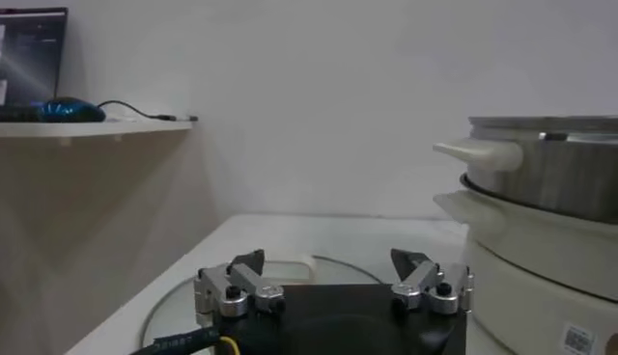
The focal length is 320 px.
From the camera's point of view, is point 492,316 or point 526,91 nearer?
point 492,316

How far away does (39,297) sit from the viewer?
0.842 meters

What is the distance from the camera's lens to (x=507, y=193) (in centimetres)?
27.2

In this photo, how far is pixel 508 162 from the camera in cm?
25.8

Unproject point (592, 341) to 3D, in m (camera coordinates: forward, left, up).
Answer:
(0.226, -0.201, -0.115)

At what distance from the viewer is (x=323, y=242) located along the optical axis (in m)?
0.566

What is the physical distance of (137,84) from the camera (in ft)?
2.309

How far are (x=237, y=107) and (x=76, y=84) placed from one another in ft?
1.259

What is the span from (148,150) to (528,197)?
732 millimetres

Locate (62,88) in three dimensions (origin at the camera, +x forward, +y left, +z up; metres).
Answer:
(0.728, 0.579, 0.214)

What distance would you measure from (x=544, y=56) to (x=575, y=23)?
7.0 centimetres

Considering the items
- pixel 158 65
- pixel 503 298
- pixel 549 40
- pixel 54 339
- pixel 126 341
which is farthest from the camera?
pixel 54 339

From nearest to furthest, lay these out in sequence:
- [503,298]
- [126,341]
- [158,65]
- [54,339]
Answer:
[503,298] → [126,341] → [158,65] → [54,339]

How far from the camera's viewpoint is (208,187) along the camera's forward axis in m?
0.732

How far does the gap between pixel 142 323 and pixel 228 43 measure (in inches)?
21.47

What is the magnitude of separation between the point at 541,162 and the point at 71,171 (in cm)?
91.2

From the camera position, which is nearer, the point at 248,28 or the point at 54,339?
the point at 248,28

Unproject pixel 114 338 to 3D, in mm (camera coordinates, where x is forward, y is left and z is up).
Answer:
(326, 205, -163)

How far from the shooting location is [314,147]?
0.687 metres

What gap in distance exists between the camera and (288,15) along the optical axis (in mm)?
637

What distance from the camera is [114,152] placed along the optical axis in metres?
0.735

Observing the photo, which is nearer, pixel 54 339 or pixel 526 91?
pixel 526 91

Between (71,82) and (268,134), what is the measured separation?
47.6 centimetres
